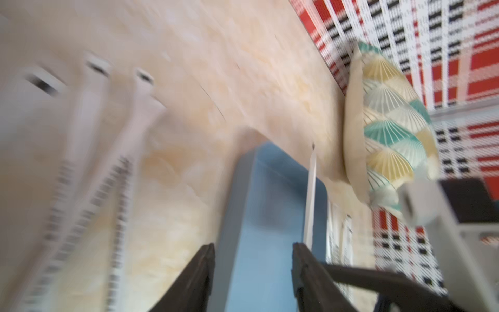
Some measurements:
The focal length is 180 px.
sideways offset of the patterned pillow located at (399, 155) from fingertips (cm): 31.7 right
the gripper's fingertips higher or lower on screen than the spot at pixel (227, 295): higher
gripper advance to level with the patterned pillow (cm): 27.1
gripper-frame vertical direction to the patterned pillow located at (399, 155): down
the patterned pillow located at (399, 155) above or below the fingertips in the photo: above
